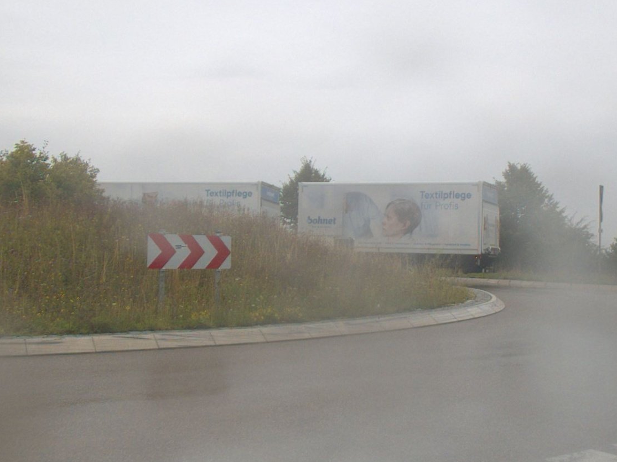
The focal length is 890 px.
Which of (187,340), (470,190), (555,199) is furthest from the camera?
(555,199)

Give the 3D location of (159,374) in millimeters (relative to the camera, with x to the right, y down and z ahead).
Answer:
(-1531, 1418, 9360)

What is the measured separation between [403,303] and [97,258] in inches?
216

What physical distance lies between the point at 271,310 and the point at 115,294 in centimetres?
232

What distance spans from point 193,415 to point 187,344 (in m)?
4.18

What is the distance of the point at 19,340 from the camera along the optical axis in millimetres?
10878

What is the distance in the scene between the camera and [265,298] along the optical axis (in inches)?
553

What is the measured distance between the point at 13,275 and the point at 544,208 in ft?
108

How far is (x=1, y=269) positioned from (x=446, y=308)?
25.2ft

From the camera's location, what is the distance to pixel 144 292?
13.6 meters

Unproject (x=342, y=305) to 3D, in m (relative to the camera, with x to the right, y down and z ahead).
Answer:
(0.56, 1.17, 14.71)

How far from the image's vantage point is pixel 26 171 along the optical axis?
2029 centimetres

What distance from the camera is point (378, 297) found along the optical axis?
16314 mm

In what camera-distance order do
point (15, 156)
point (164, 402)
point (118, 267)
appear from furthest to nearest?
point (15, 156)
point (118, 267)
point (164, 402)

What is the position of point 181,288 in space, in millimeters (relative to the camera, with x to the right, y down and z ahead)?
(-1929, 830, 13819)

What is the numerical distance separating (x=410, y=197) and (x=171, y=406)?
84.4ft

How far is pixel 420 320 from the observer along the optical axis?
48.1 feet

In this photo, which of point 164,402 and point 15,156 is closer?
point 164,402

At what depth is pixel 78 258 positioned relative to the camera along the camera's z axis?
13554 millimetres

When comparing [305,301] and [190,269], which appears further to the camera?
[305,301]

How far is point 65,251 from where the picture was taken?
1334 centimetres

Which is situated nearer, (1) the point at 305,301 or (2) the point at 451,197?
(1) the point at 305,301

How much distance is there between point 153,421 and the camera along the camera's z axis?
7.12m
